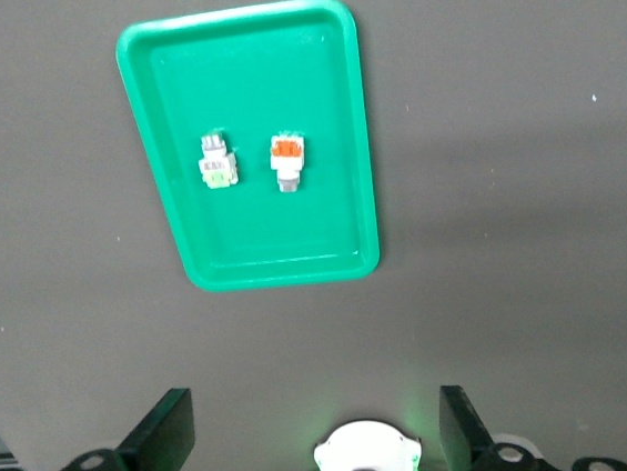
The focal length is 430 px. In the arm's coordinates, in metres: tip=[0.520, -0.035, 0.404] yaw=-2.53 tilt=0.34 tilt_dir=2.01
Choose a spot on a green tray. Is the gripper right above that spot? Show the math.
Green tray: pixel (254, 73)
Going straight down, the gripper lands at: (354, 172)
Gap right in the picture: about -0.114 m
Gap up in the picture: about 0.113 m
Picture right, in the arm's axes = (cos(yaw), sin(yaw)) = (cos(-2.53), sin(-2.53)) = (-0.819, -0.574)
Picture up, in the arm's axes = (-sin(yaw), cos(yaw)) = (0.574, -0.819)
Move = gap right * picture right + gap up * picture up = -0.114 * (-0.819, -0.574) + 0.113 * (0.574, -0.819) = (0.158, -0.027) m
Goal = tip + move = (0.520, -0.035) + (0.158, -0.027) = (0.678, -0.062) m
Length of the move = sqrt(0.158^2 + (-0.027)^2) = 0.160 m
Lined up (within 0.02 m)? 0.160 >= 0.02, so no
